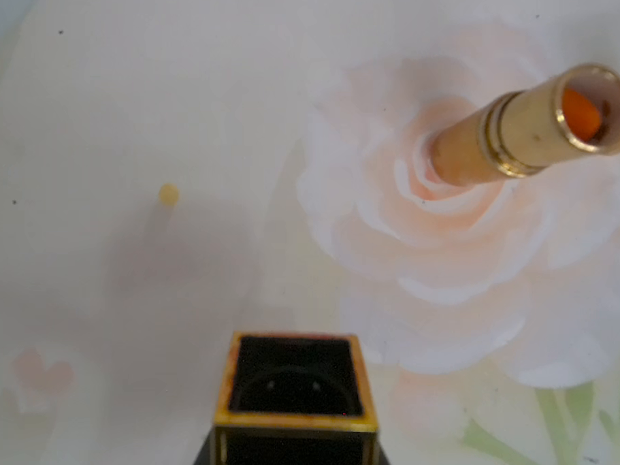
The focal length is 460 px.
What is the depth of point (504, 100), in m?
0.11
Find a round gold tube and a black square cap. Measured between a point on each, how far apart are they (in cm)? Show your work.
Round gold tube: pixel (531, 129), depth ≈ 9.5 cm
Black square cap: pixel (294, 397), depth ≈ 7.0 cm
Offset across the image ≈ 6.4 cm
Depth offset = 9.5 - 7.0 = 2.5 cm
Total distance = sqrt(offset across the image^2 + depth offset^2) = sqrt(6.4^2 + 2.5^2) = 6.9 cm
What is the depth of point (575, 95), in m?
0.09
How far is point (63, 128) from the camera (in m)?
0.14
